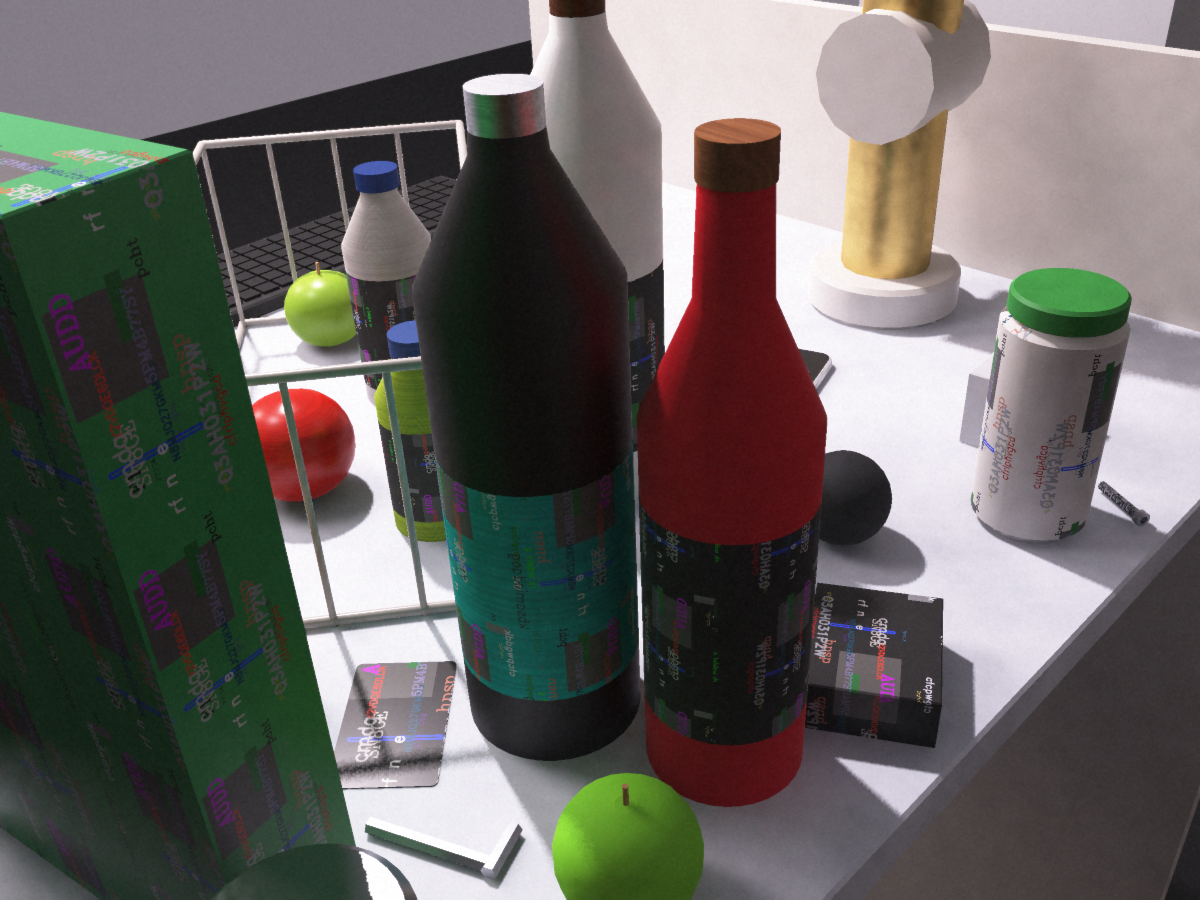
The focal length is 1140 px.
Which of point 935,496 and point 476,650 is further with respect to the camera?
point 935,496

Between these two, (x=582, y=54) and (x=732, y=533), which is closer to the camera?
(x=732, y=533)

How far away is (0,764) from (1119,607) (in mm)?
581

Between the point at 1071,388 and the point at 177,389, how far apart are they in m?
0.48

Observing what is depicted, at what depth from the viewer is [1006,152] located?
95.5cm

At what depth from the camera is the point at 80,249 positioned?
286 mm

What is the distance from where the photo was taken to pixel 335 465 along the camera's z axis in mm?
725

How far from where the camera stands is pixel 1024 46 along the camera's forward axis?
35.75 inches

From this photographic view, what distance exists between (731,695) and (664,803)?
56 millimetres

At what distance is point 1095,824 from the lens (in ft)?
3.88

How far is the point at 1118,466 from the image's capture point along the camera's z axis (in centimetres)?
74.5

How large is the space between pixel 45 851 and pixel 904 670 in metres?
0.40

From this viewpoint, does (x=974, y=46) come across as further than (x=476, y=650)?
Yes

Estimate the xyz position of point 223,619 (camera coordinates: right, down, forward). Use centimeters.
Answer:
(-12.0, 5.4, 36.2)

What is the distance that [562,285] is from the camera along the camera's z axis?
16.93 inches

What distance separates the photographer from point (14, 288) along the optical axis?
0.917 feet

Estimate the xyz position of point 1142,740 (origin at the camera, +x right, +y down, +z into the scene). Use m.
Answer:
(0.524, 0.281, 1.098)
